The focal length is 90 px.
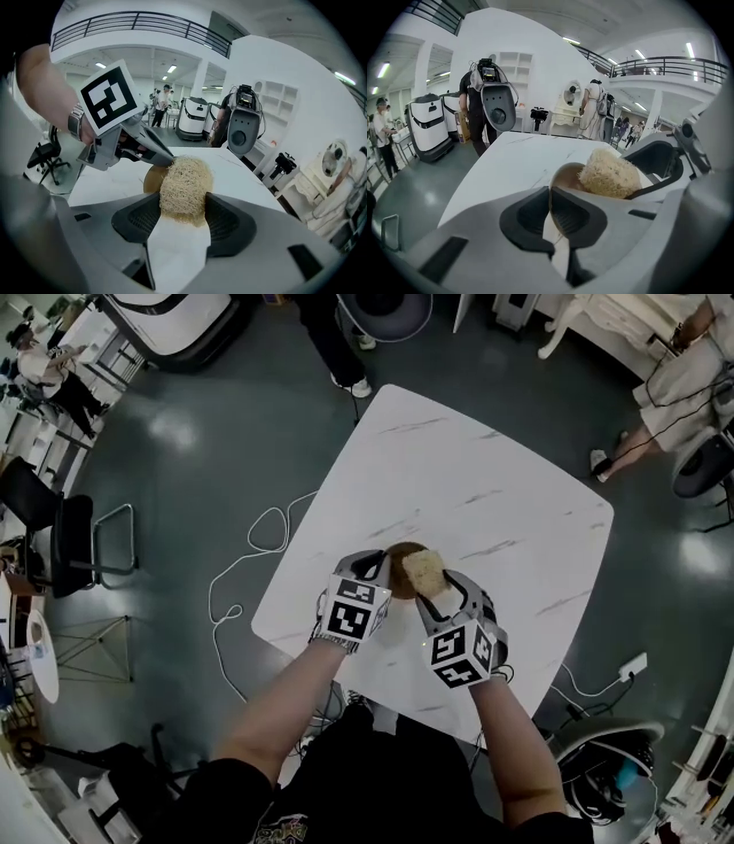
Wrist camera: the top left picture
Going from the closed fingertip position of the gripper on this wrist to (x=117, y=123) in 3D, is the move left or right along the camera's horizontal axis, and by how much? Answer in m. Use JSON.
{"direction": "left", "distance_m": 0.064}

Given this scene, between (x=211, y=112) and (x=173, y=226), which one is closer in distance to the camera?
(x=173, y=226)

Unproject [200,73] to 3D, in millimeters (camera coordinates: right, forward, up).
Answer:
(518, 2134, 2318)

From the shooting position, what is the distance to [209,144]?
231.0cm

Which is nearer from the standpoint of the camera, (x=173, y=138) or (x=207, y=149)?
(x=207, y=149)

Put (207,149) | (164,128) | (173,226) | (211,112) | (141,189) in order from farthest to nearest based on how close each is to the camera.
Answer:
(164,128), (211,112), (207,149), (141,189), (173,226)

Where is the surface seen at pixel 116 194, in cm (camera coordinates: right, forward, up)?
(-17.3, 17.4, -11.5)

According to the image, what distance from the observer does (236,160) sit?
0.429 m

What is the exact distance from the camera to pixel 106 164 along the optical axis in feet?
0.385

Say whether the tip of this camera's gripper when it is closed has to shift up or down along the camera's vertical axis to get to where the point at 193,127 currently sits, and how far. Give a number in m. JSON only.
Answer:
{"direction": "up", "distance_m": 0.601}

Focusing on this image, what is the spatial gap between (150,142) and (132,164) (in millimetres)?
201

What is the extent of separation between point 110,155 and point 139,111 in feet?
0.239

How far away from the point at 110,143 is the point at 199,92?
298.8 cm

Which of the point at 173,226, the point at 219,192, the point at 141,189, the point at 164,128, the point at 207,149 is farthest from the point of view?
the point at 164,128

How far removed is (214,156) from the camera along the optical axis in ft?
1.375

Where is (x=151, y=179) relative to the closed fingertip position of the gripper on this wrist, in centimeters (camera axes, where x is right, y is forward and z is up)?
(-5.6, 5.3, -0.6)

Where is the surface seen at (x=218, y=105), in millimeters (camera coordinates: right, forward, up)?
(943, 2115, 1197)

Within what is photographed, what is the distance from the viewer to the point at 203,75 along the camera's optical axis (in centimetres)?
215.1

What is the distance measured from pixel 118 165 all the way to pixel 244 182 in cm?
47.6

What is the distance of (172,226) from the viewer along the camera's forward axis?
0.150m

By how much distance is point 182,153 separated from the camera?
15.34 inches

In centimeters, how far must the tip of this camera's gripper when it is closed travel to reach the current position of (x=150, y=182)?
7.8

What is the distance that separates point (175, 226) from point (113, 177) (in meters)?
0.217

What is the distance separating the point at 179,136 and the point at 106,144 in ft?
7.231

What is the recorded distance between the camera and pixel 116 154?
0.124 metres

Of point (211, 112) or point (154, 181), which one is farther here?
point (211, 112)

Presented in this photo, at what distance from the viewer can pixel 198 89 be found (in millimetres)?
2369
